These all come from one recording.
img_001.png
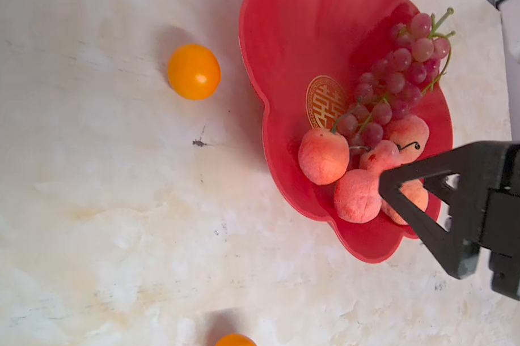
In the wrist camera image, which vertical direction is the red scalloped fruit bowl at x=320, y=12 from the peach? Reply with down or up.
Up.
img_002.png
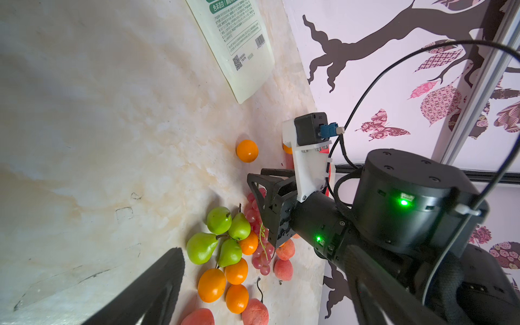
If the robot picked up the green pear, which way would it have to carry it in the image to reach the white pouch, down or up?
Up.
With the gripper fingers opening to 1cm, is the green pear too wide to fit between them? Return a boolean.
True
